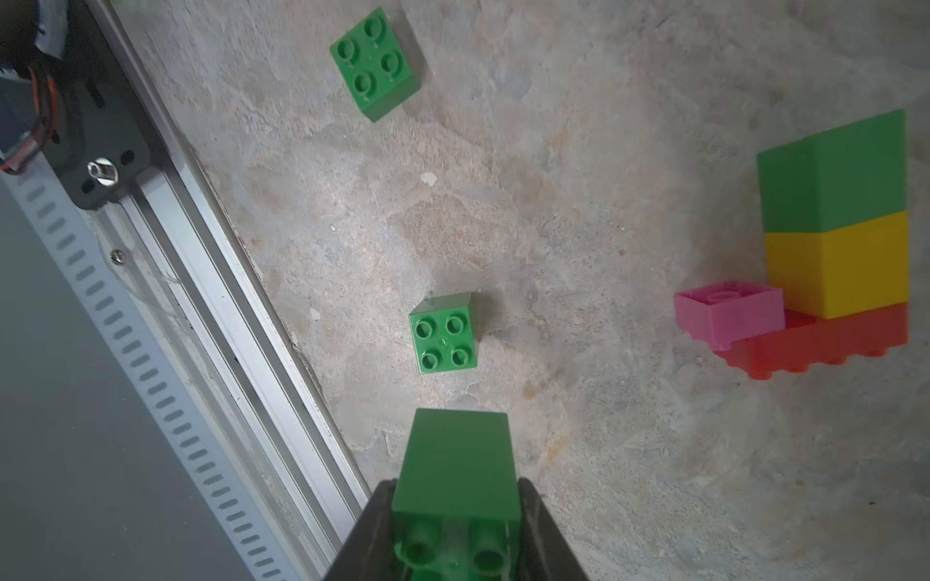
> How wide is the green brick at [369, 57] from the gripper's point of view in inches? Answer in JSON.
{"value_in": 1.3}
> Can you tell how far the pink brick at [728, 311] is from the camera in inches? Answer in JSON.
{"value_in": 6.3}
